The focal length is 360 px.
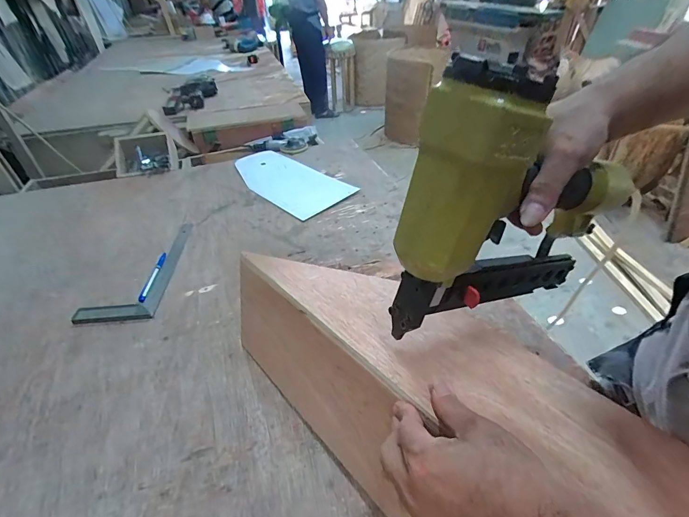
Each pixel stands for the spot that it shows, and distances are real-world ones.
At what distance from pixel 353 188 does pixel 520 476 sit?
78.2cm

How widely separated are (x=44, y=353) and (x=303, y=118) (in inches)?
46.79

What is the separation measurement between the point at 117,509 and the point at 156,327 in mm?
270

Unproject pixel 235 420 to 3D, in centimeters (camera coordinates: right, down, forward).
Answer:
(-14.8, 22.1, 48.3)

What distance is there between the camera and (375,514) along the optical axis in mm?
395

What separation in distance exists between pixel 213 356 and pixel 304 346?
0.675 ft

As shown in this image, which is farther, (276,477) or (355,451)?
(276,477)

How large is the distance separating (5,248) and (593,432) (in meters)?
1.04

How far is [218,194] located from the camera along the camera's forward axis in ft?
3.00

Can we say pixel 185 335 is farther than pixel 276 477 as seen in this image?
Yes

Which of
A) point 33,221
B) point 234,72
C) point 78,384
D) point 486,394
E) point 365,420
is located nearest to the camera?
point 486,394

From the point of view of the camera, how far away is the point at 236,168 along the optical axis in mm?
1028

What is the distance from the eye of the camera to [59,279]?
0.69m

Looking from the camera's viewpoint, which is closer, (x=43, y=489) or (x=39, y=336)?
(x=43, y=489)

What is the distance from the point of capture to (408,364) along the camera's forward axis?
345 millimetres

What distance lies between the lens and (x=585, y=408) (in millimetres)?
324

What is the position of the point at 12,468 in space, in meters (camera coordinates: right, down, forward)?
(-0.411, 0.260, 0.440)

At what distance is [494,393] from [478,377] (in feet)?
0.07

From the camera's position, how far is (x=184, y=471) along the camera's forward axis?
1.427 ft

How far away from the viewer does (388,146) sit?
9.248 ft

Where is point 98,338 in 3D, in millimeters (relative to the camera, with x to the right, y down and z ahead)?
(-407, 133, 588)

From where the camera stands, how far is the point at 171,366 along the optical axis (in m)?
0.55

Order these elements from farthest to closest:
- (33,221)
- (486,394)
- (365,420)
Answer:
(33,221) > (365,420) > (486,394)
